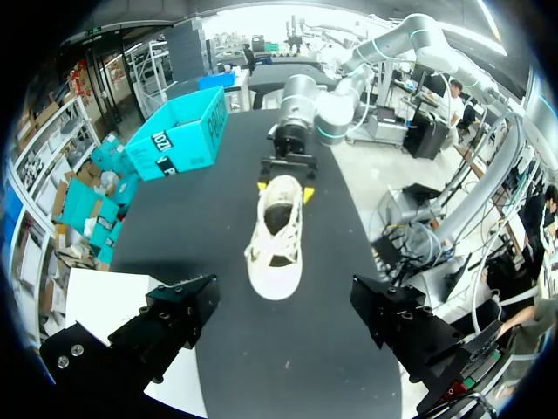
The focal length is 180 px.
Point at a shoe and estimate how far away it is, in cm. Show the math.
Position in the image: (274, 252)
Edge pixels: (252, 237), (300, 237)
Size in the image = 300 - 252 = 48 px
Physical size ≈ 8.1 cm
Depth = focal length · physical size / size in the image = 180 · 8.1 / 48 = 30.4 cm
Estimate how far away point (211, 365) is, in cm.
22.8
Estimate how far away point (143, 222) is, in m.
0.401
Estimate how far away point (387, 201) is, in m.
1.028
